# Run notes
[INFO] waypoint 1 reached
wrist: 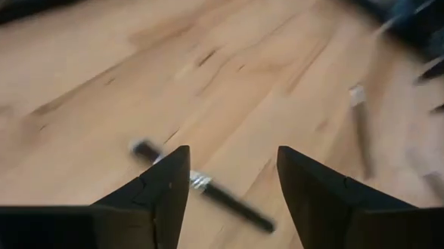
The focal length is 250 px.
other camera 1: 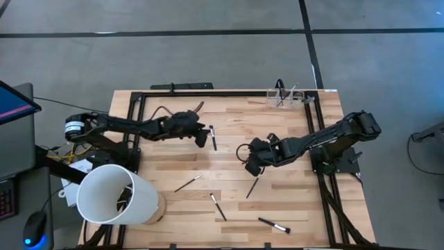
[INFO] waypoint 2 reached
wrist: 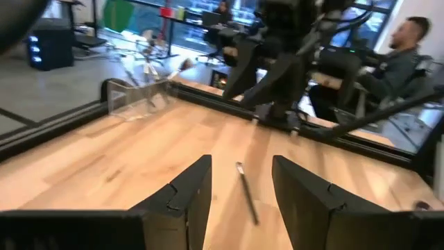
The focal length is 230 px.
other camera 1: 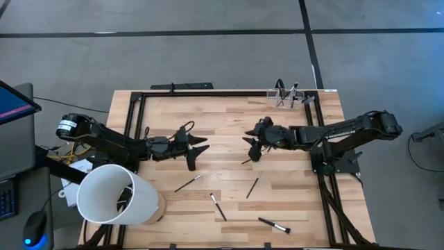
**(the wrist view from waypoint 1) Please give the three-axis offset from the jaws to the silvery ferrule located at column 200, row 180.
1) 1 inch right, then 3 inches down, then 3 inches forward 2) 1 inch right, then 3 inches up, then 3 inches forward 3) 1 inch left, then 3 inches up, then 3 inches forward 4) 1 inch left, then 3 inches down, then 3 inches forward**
4)

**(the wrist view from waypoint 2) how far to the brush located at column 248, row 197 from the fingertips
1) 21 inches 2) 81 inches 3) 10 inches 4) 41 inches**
3)

